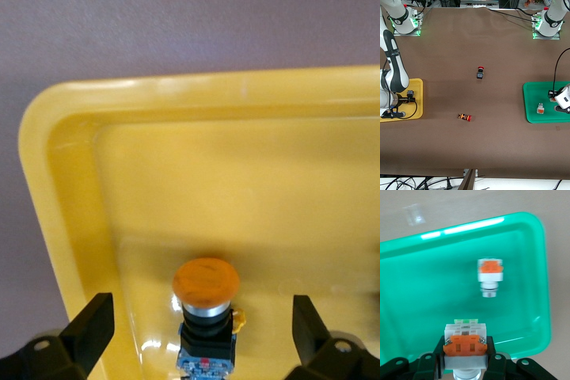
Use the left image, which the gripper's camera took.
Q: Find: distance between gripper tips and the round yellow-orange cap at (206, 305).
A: 0.5 cm.
